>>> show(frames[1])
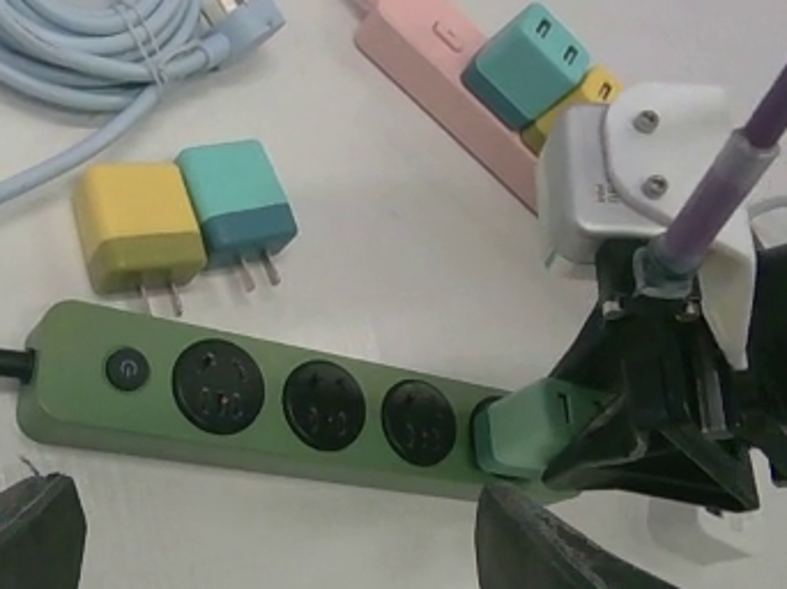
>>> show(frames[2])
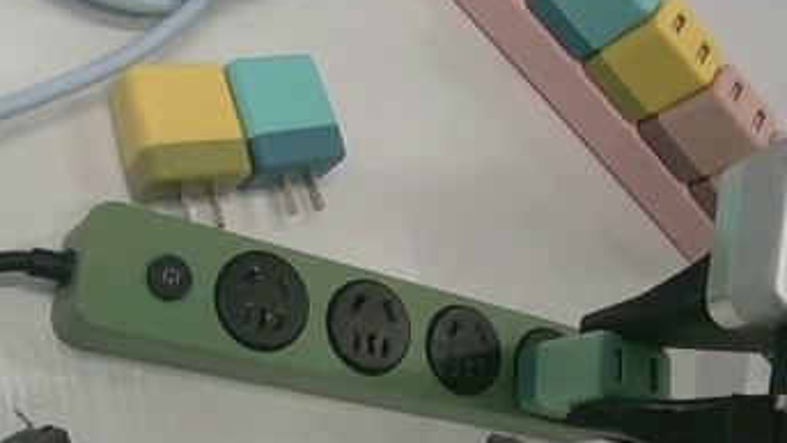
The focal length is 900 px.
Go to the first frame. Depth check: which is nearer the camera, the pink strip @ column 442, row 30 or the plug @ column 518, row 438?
The plug is closer to the camera.

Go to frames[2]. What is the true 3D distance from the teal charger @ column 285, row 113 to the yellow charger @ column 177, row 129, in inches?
The distance is about 1.8 inches.

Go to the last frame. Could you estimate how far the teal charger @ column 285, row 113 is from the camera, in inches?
I'd estimate 13.5 inches.

